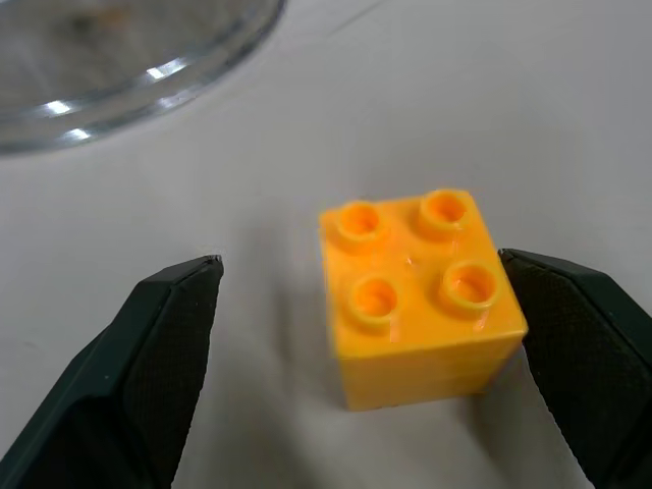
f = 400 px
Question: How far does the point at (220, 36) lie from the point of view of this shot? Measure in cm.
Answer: Somewhere near 18.4 cm.

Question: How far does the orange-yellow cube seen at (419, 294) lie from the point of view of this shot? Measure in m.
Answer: That's 0.075 m.

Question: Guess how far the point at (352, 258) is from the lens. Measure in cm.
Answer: Estimated at 8.1 cm.

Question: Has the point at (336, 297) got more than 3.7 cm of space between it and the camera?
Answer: yes

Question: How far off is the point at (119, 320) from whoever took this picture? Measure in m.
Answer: 0.066 m from the camera.

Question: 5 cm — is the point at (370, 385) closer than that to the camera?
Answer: no

